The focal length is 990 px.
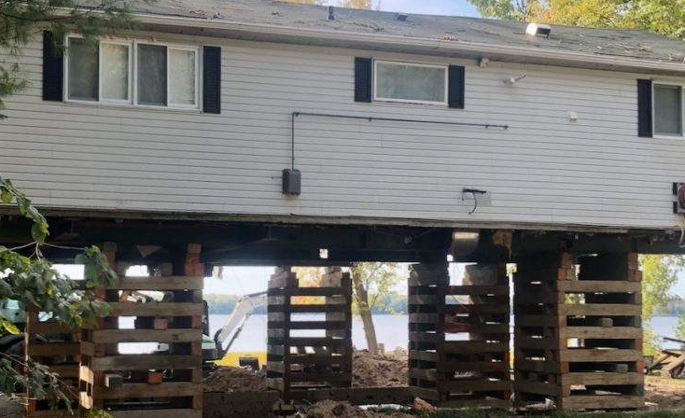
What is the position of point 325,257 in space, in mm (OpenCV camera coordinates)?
(-305, 867, 17614)

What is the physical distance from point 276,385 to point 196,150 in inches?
198

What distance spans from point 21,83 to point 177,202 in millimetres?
3415

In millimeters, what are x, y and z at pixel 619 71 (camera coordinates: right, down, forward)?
(4407, -2192, 15816)

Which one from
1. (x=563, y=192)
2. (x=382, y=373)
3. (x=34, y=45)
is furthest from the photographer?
(x=382, y=373)

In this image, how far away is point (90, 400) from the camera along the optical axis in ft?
43.4

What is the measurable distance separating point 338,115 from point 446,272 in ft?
12.2

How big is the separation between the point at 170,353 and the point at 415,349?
493 centimetres

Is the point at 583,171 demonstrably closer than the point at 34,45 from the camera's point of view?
No

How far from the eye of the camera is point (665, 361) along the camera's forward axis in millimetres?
24959

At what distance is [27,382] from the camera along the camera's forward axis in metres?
6.35

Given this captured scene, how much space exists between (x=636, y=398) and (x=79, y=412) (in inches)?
364

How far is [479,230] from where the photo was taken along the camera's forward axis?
15.4 meters

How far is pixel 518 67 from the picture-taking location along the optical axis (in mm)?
15371

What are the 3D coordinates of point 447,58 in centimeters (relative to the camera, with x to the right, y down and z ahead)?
(159, -228, 1502)

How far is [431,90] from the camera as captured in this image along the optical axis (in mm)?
15019

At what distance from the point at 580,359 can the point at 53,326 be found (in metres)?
8.07

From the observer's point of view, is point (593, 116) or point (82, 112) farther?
point (593, 116)

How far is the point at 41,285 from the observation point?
19.4ft

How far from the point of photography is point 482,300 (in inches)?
665

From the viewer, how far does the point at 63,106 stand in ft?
43.3

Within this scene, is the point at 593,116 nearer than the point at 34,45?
No

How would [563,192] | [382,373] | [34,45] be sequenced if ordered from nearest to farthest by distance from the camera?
[34,45] < [563,192] < [382,373]
